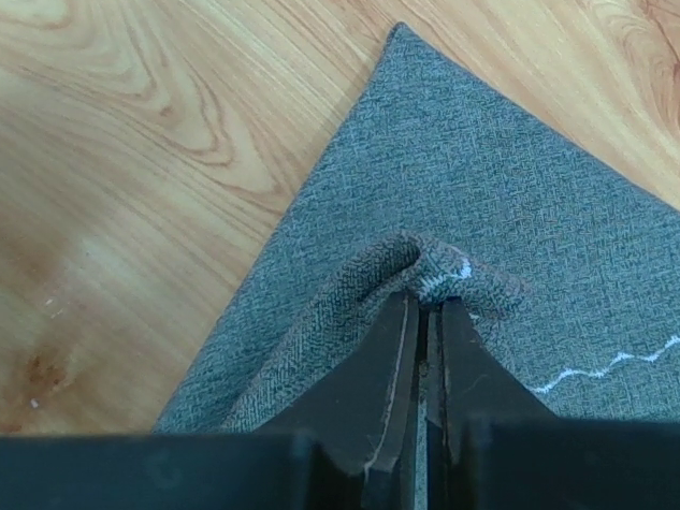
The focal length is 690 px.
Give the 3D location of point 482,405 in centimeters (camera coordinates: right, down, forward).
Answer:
(1.8, 1.9, 8.7)

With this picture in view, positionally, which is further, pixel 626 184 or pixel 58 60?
pixel 626 184

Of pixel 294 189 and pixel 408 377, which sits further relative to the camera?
pixel 294 189

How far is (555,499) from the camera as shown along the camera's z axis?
3.2 cm

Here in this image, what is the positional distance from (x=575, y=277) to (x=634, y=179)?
5.4 centimetres

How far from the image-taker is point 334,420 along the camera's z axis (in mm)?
84

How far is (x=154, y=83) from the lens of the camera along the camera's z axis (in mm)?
246

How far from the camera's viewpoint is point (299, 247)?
0.248 m

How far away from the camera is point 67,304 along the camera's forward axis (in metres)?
0.235

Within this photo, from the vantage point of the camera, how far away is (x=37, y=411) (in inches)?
9.06

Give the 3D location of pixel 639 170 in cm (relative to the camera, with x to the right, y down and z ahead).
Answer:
(12.7, -3.6, 28.0)

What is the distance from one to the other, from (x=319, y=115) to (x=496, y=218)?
0.253 ft

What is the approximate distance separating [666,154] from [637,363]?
93 mm

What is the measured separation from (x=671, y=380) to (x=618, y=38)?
0.146 metres

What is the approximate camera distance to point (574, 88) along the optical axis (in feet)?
0.912

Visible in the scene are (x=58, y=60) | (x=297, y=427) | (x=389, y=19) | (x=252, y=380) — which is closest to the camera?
(x=297, y=427)

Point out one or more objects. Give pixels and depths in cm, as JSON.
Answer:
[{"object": "raised napkin", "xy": [596, 251], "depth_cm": 26.6}]

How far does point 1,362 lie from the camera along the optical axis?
230 millimetres
